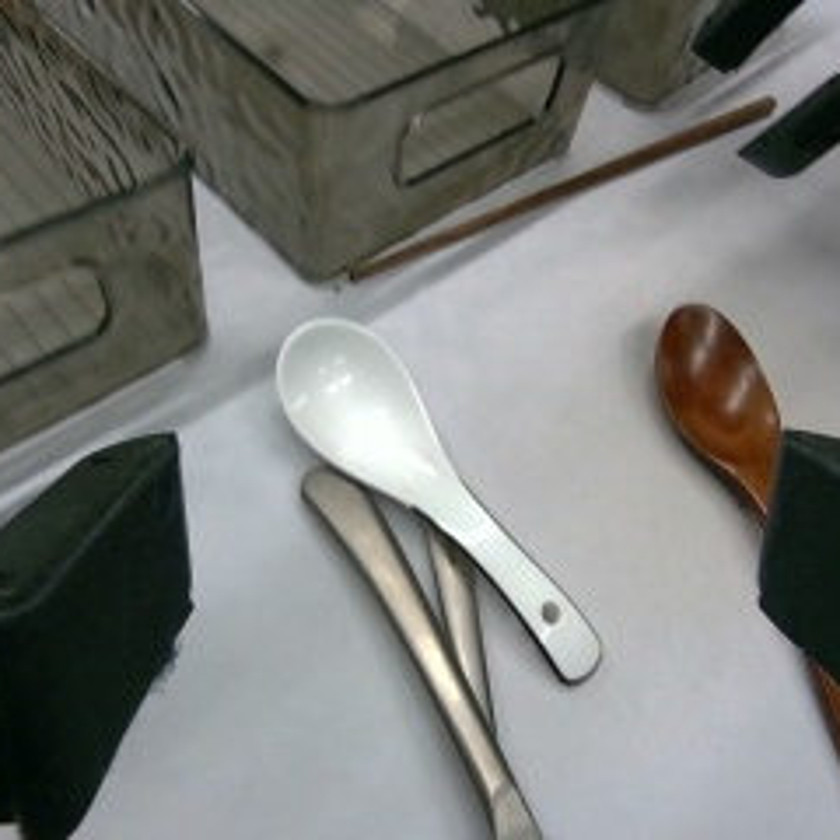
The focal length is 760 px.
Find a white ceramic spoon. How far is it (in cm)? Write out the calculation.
Position in the image: (351, 400)
Opposite edges: (289, 336), (601, 648)
Size in pixels = √((601 − 289)² + (648 − 336)²) = 441 px
Actual size ≈ 13.3 cm
Distance = focal length × actual size / size in pixels = 760 × 13.3 / 441 = 22.9 cm
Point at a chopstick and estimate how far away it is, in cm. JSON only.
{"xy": [719, 127], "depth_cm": 36.6}
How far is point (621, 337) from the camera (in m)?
0.290
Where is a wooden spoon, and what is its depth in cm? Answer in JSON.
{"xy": [712, 379], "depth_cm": 26.0}
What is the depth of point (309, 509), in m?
0.234
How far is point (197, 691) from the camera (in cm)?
20.2
